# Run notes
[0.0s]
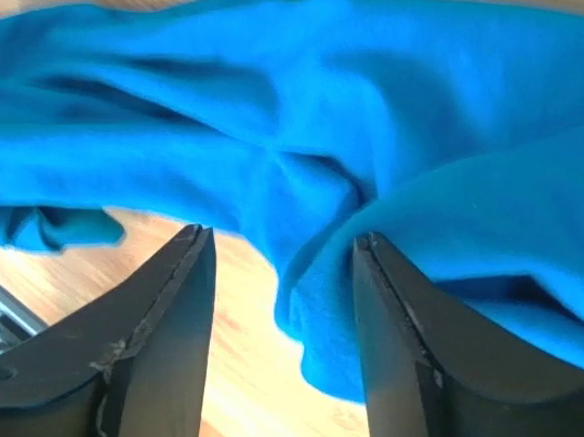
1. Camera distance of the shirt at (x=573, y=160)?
Somewhere near 16.9 centimetres.
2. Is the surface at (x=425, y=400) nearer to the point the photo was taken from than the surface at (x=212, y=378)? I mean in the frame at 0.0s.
yes
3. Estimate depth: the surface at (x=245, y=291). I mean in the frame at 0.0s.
37.0 centimetres from the camera.
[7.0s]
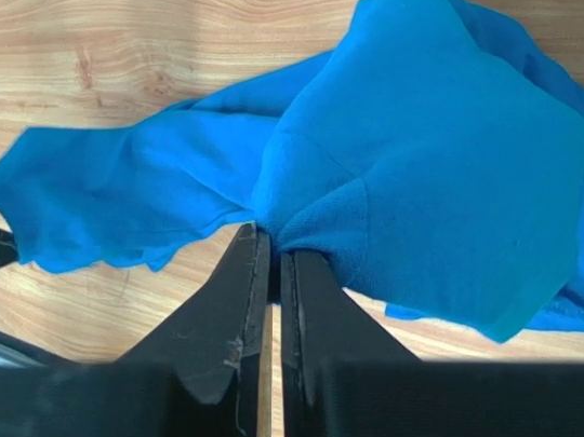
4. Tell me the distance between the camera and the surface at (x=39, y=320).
Depth: 71.8 centimetres.
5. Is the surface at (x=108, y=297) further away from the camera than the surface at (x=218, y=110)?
yes
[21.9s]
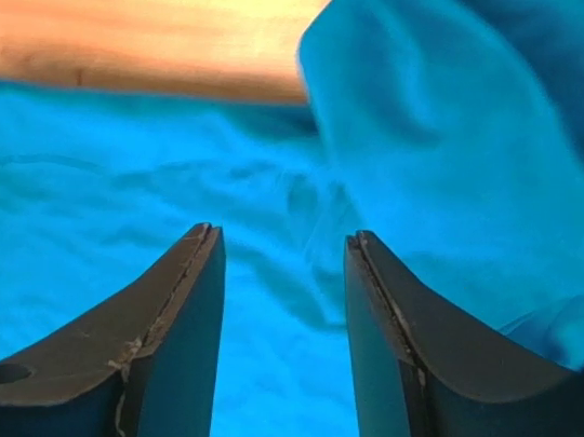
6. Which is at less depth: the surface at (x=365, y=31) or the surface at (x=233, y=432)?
The closer one is the surface at (x=365, y=31).
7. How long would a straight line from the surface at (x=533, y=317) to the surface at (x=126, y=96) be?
That's roughly 20.4 centimetres.
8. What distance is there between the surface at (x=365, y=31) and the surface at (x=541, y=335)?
Best guess: 13.1 centimetres.
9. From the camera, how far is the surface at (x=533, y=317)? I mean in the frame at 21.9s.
Close to 26.3 centimetres.
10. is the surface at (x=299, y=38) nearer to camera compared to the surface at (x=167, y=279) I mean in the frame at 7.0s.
yes
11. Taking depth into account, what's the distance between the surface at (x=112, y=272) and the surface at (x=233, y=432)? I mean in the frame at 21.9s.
roughly 11.4 centimetres
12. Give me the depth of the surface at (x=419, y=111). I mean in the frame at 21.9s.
Approximately 23.3 centimetres.
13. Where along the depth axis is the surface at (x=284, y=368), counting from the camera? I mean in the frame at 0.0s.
Looks like 38.4 centimetres.
